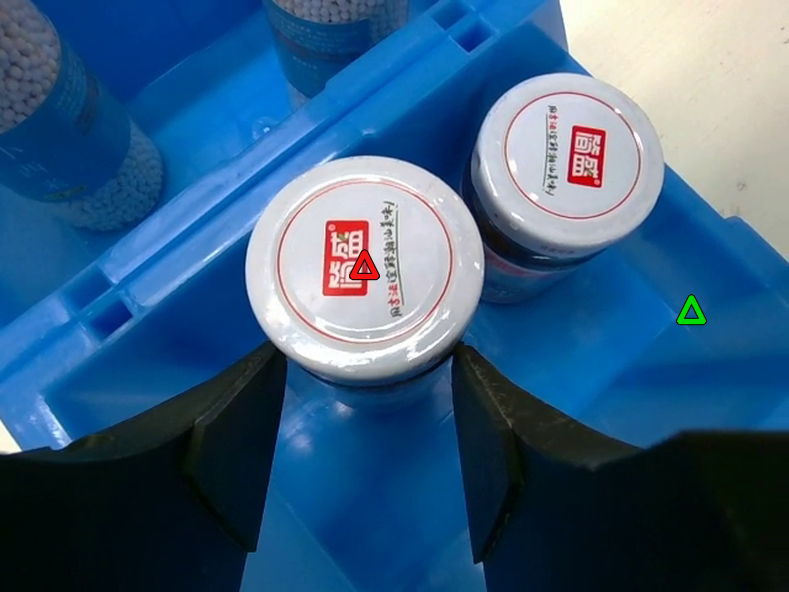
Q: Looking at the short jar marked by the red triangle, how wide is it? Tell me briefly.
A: About 5.5 centimeters, judging by the image.
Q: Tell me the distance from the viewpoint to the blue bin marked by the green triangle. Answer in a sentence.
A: That's 24.0 centimeters.
